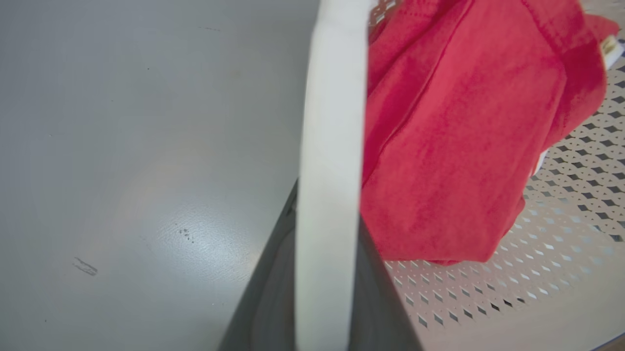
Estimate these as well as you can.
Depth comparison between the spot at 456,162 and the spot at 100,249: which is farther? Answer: The spot at 100,249
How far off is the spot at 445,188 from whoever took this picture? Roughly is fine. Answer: Approximately 13 cm
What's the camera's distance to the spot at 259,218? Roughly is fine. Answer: Approximately 22 cm
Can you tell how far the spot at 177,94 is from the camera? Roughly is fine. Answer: Approximately 17 cm
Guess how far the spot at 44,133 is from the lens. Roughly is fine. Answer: Approximately 15 cm
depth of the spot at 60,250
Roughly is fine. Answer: Approximately 17 cm
